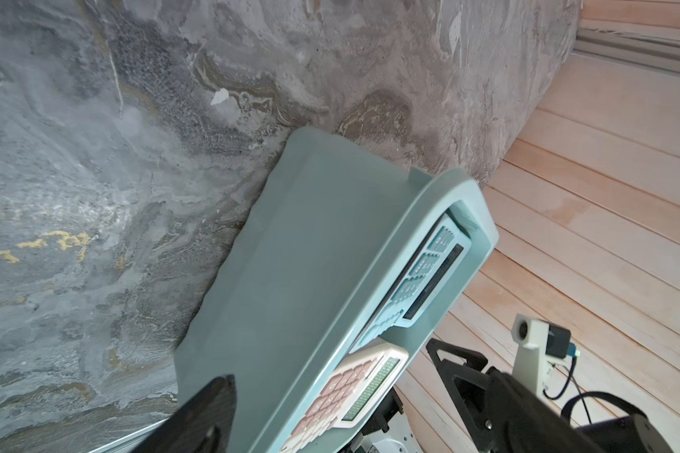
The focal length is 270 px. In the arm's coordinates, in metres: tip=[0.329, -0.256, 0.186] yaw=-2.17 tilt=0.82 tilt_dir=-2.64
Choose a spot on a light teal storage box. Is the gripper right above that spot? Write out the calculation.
Light teal storage box: pixel (342, 216)
Going straight down, the gripper lands at: (188, 174)
Gap right in the image ≈ 0.050 m
Gap up in the image ≈ -0.001 m
Image right, in the arm's axes = (cos(yaw), sin(yaw)) = (cos(-2.17), sin(-2.17)) = (-0.564, -0.826)
Image up, in the arm's axes = (-sin(yaw), cos(yaw)) = (0.826, -0.564)
Move = gap right · image right + gap up · image up = 0.050 · (-0.564, -0.826) + (-0.001) · (0.826, -0.564) = (-0.029, -0.041) m
Target = tip + move = (0.329, -0.256) + (-0.029, -0.041) = (0.300, -0.297) m
Length of the move = √((-0.029)² + (-0.041)²) = 0.050 m
Lined up (within 0.02 m)? 0.050 ≥ 0.02, so no
